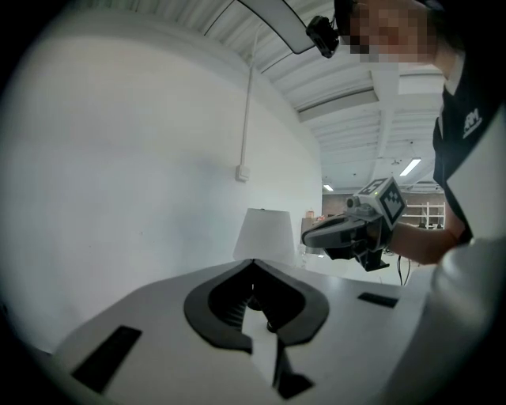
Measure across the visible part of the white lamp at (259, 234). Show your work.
Actual size ≈ 16.6 cm
Endpoints: (240, 233), (293, 238)
Size in the image = √((293 − 240)² + (238 − 233)²) = 53 px
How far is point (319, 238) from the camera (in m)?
0.172
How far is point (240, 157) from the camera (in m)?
0.790
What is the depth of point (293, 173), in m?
1.305
